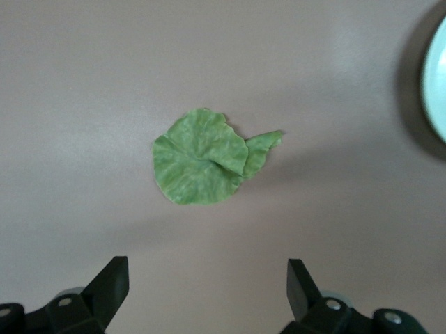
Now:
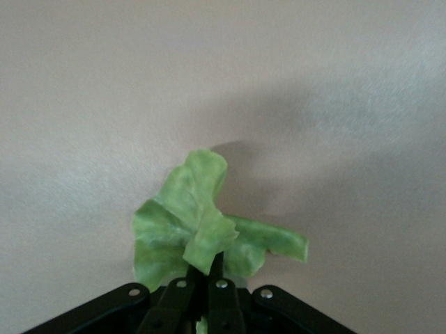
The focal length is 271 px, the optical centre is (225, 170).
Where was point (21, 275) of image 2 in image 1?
[114, 166]
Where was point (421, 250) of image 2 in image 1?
[323, 152]
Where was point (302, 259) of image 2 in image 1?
[259, 154]
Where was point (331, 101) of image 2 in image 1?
[275, 72]
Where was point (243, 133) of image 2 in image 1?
[229, 89]
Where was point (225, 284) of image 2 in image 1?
on the gripper
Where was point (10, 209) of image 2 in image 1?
[108, 130]
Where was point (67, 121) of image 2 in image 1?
[138, 83]
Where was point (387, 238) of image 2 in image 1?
[305, 145]
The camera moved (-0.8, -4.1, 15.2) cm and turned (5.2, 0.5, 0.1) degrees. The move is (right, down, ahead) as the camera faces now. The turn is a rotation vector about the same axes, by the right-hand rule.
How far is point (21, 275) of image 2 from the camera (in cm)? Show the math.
Match in image 1: (114, 166)
Lens distortion: small
Without the rotation = (114, 166) rotated by (-5.2, -0.5, -0.1) degrees = (111, 191)
Disparity in x = 111 − 21 = 90 px
Pixels from centre = 111 − 225 = -114 px
Depth = (focal length × move right − pixels from centre × move ahead) / disparity = (271 × (-0.8) − (-114) × 15.2) / 90 = (-216.8 − (-1732.8)) / 90 = 1516 / 90 = 16.8 cm
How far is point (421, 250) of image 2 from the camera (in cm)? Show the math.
Match in image 1: (323, 152)
Lens distortion: small
Without the rotation = (323, 152) rotated by (-5.2, -0.5, -0.1) degrees = (320, 176)
Disparity in x = 320 − 421 = -101 px
Pixels from centre = 320 − 225 = 95 px
Depth = (focal length × move right − pixels from centre × move ahead) / disparity = (271 × (-0.8) − 95 × 15.2) / (-101) = (-216.8 − 1444) / (-101) = -1660.8 / (-101) = 16.4 cm
